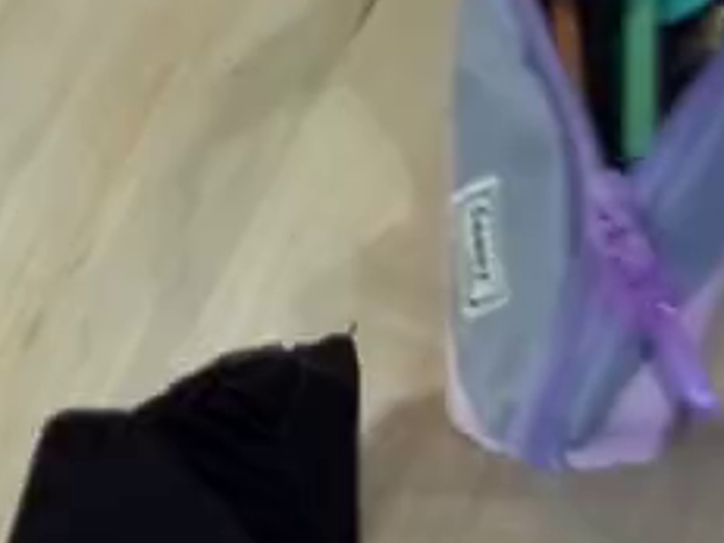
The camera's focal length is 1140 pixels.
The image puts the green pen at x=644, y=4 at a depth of 14.4 inches.
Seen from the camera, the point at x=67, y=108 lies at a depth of 17.3 inches.
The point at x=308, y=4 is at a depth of 17.0 inches.
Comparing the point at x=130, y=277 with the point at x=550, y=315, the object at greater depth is the point at x=130, y=277.
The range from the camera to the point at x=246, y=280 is 16.2 inches.
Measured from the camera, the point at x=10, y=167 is 17.3 inches away.
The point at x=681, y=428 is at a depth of 14.7 inches.
